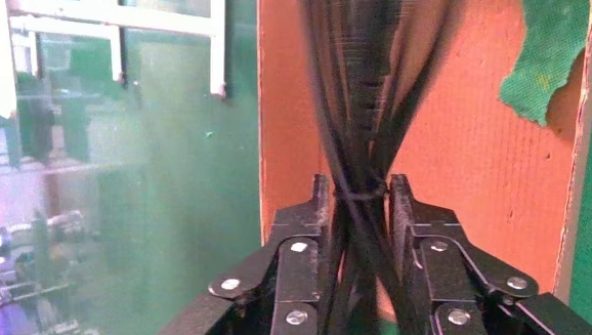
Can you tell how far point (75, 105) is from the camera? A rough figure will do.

Depth: 65 centimeters.

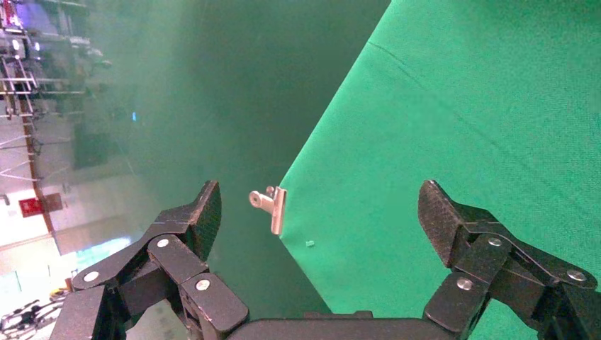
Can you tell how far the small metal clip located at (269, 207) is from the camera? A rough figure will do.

Depth: 47 centimeters.

